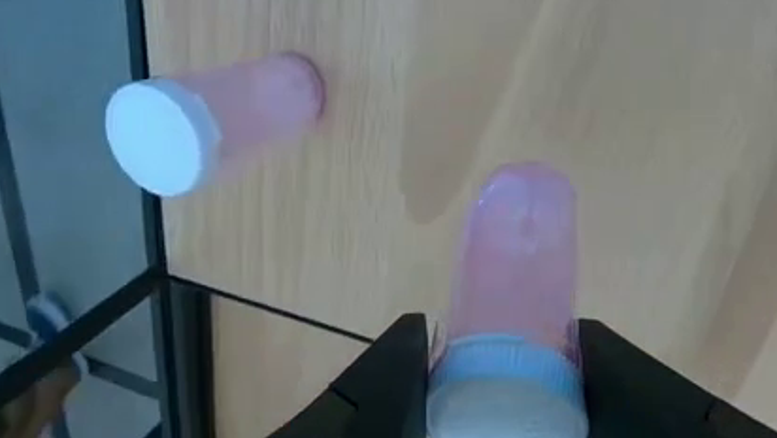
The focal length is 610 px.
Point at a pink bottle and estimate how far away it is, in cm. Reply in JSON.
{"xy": [187, 121], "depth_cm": 13.7}
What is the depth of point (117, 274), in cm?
153.2
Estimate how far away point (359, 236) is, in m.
0.210
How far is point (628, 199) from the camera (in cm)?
17.5
